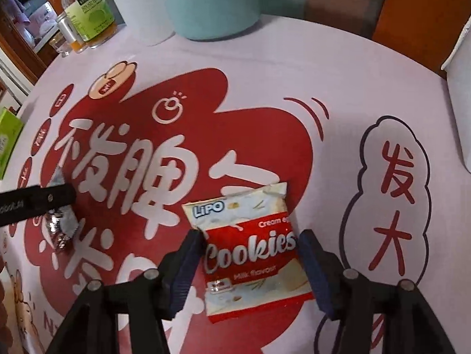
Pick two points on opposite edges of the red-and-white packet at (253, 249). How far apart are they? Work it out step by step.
Physical size ≈ 5.4 cm
Edges: (203, 262), (296, 240)
Size in pixels = √((296 − 203)² + (262 − 240)²) = 96 px
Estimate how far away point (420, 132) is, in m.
0.145
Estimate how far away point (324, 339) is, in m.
0.100
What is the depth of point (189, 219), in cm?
12.2
